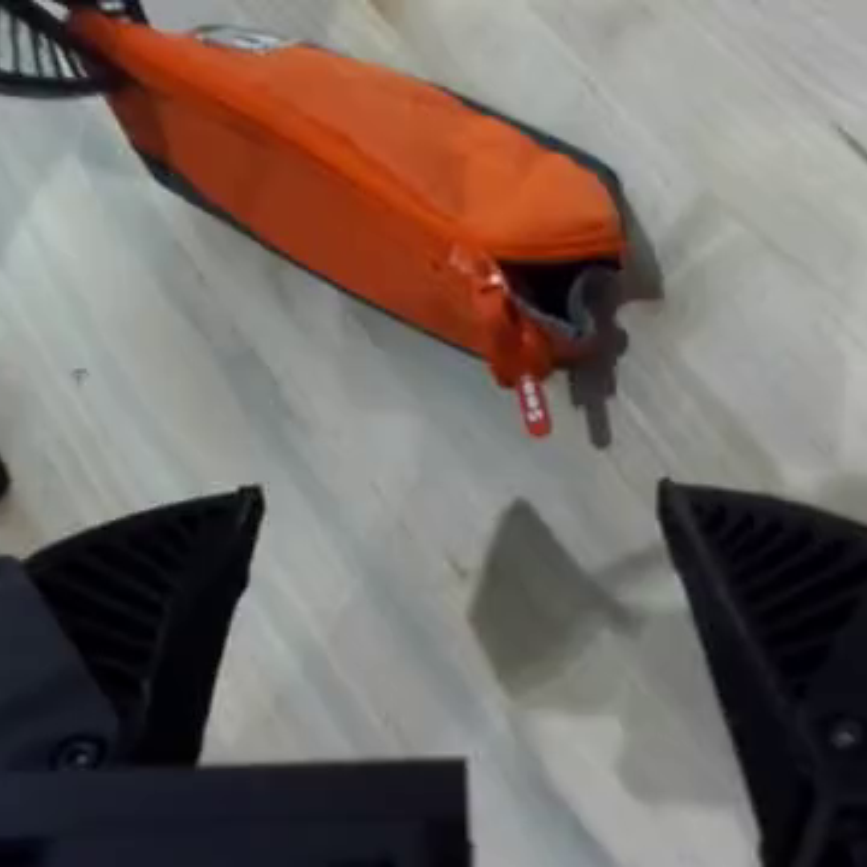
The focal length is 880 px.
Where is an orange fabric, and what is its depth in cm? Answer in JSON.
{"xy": [376, 179], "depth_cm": 27.6}
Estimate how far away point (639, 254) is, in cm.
33.0
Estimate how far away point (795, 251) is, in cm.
30.9
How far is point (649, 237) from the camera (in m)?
0.329
